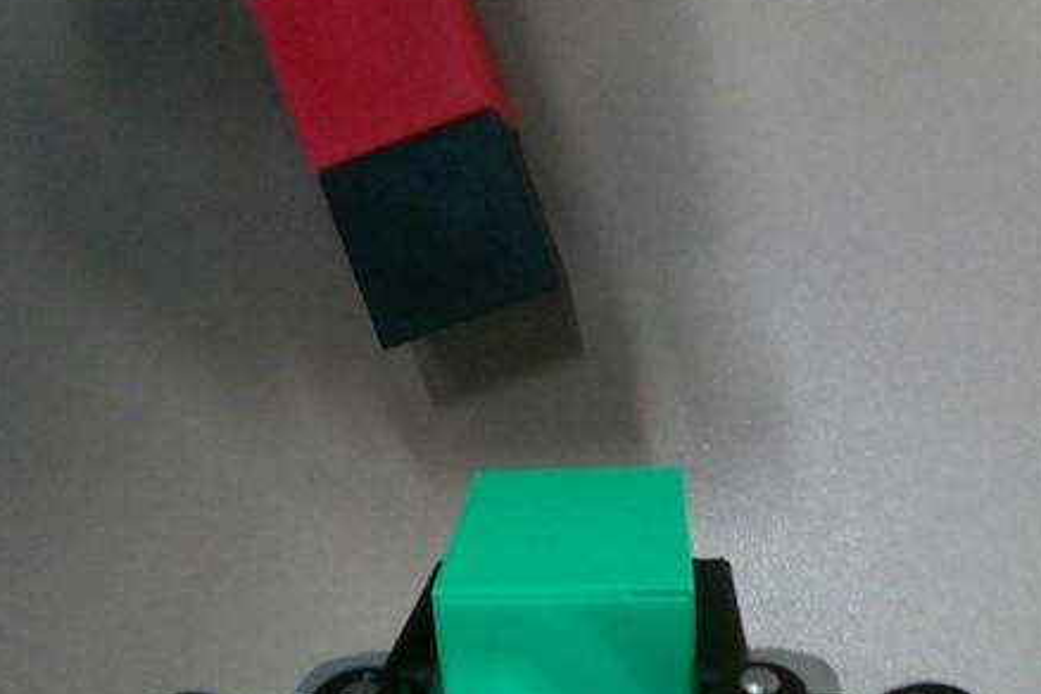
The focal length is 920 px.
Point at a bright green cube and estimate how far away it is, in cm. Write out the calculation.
Location: (566, 664)
Opposite edges: (436, 636), (695, 636)
Size in pixels = 695 - 436 = 259 px
True size ~ 3.4 cm
Distance = focal length * true size / size in pixels = 920 * 3.4 / 259 = 12.1 cm
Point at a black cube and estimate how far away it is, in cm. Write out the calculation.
Location: (440, 224)
Opposite edges: (350, 266), (537, 195)
Size in pixels = sqrt((537 - 350)**2 + (266 - 195)**2) = 200 px
True size ~ 3.6 cm
Distance = focal length * true size / size in pixels = 920 * 3.6 / 200 = 16.6 cm
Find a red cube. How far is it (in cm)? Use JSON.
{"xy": [374, 41], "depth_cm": 16.2}
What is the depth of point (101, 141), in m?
0.199
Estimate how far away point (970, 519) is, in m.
0.206
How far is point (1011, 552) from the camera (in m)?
0.206
